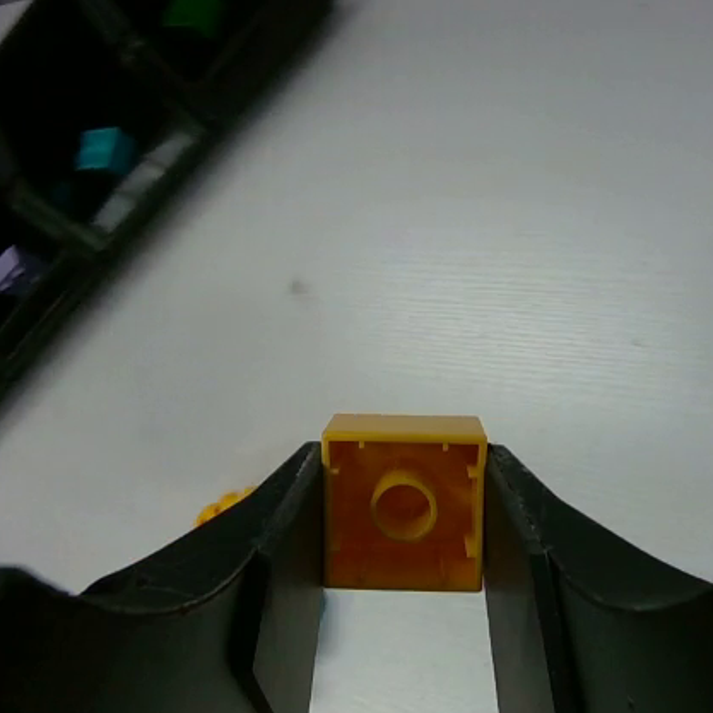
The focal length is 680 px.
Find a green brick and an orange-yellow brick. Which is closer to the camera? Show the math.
Green brick: at (190, 9), depth ≈ 46.7 cm
Orange-yellow brick: at (406, 501), depth ≈ 13.1 cm
Comparison: 13.1 < 46.7
Closer to the camera: orange-yellow brick
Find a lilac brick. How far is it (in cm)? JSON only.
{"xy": [12, 269], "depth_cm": 49.8}
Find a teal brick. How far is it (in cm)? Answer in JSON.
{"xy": [105, 146], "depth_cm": 49.0}
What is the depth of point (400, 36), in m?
0.410
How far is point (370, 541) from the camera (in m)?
0.131
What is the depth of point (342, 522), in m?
0.131
